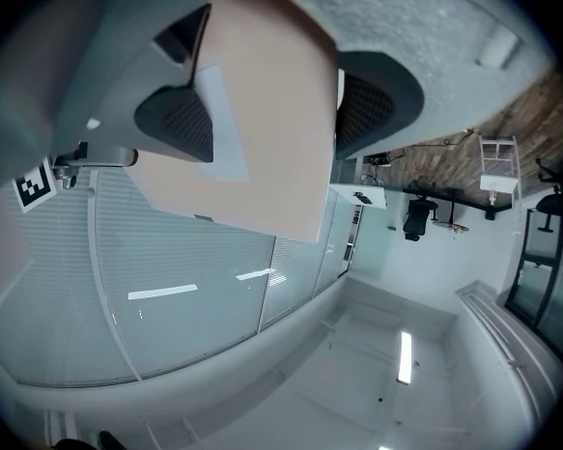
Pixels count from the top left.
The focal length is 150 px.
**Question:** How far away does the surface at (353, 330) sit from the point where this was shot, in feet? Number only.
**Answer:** 9.3

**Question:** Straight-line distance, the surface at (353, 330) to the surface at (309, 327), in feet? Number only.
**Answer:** 4.4

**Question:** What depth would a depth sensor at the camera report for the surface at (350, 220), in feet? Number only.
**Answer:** 9.0

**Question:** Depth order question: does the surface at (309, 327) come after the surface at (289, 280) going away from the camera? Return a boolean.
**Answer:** true

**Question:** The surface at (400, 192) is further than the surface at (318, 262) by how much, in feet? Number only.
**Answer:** 3.5

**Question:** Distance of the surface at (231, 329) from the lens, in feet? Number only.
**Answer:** 3.3

